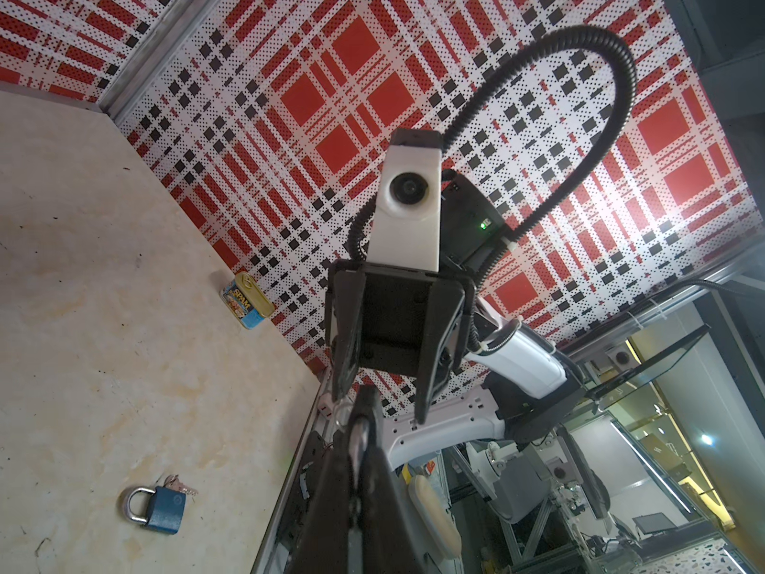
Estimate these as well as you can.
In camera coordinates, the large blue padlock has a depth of 34.0 centimetres.
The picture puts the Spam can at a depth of 63.5 centimetres.
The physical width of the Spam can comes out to 9.3 centimetres.
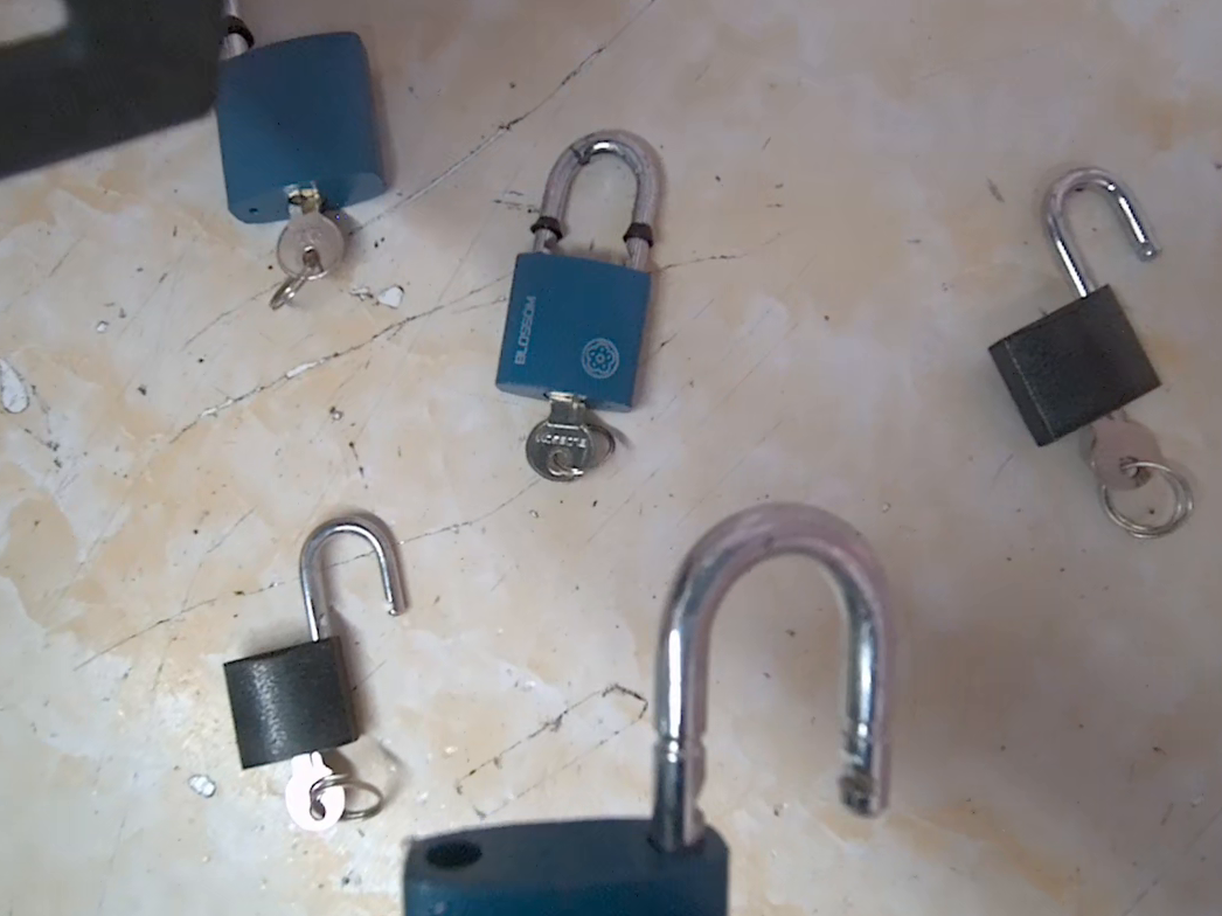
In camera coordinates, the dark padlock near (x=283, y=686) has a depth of 21.2 centimetres.
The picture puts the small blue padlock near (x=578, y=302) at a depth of 20.8 centimetres.
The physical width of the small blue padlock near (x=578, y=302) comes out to 3.6 centimetres.
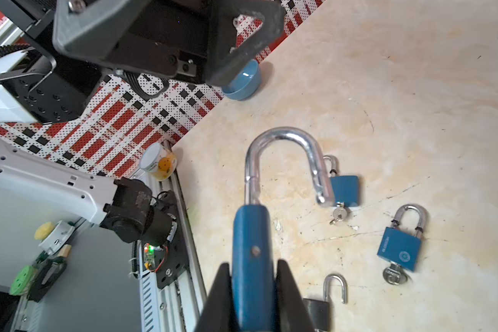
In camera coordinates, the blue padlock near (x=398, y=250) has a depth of 29.1 centimetres.
